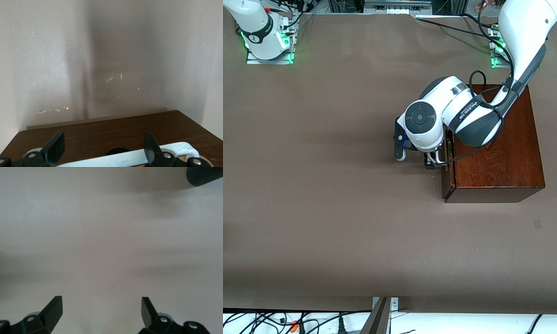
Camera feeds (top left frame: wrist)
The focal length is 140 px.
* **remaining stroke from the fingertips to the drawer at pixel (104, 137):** 5.7 cm
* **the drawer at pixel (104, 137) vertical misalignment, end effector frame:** down: 3.0 cm
